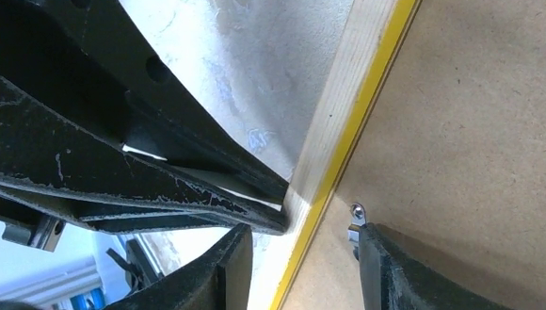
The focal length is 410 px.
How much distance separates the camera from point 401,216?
0.134 m

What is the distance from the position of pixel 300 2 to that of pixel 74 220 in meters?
0.120

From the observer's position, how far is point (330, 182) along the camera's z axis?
0.155 metres

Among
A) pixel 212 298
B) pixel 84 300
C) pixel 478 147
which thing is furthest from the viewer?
pixel 84 300

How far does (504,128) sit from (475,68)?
1.7 cm

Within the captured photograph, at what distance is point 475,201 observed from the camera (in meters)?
0.110

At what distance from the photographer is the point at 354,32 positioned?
0.121 meters

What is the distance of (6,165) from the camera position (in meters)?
0.094

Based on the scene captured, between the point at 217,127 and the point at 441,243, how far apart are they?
0.281 feet

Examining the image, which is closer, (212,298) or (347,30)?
(212,298)

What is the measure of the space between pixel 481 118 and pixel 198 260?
83mm

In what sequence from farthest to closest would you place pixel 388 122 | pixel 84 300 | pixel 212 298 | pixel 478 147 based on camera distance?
1. pixel 84 300
2. pixel 388 122
3. pixel 478 147
4. pixel 212 298

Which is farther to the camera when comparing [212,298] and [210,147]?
[210,147]

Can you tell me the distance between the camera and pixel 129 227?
17.1cm

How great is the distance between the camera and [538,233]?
0.318 ft

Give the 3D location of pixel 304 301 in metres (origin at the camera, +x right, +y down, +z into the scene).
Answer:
(0.016, 0.073, 0.196)

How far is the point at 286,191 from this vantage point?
17.0 cm

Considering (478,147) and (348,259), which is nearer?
(478,147)

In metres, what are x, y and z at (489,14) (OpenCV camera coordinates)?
(0.053, -0.035, 0.098)

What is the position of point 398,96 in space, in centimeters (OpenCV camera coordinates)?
(3.9, -1.8, 12.5)

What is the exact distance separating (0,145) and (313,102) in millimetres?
112

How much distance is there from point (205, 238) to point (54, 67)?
0.207 meters

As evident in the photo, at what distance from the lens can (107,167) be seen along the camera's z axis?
0.393 feet
